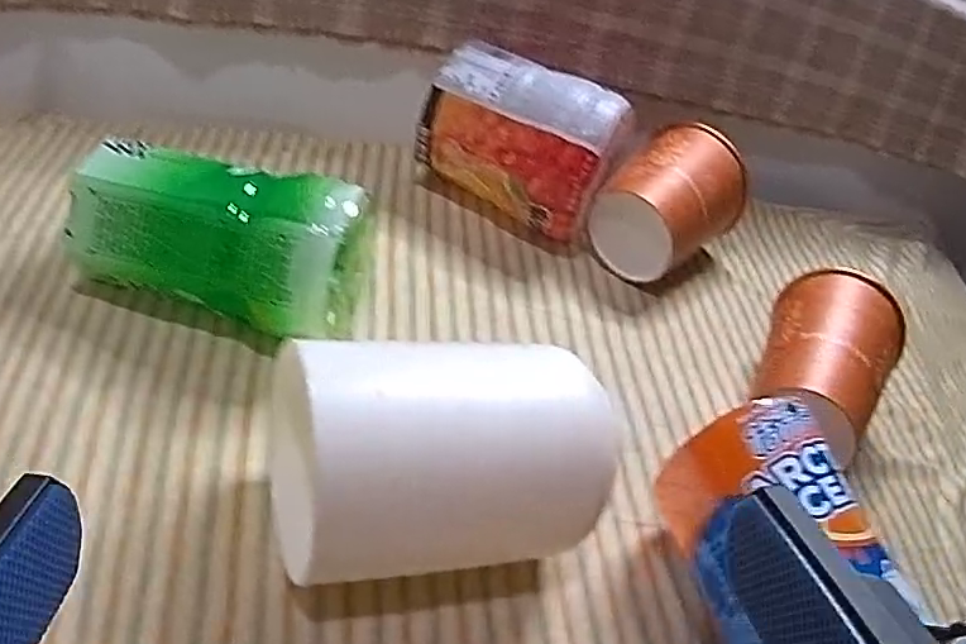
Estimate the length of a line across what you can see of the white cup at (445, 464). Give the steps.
Real size ≈ 6.8 cm
Edge pixels: (445, 343), (445, 572)
Size in the image = 572 - 343 = 229 px
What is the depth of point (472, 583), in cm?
24.6
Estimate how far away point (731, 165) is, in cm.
41.0
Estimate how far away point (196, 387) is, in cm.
29.1
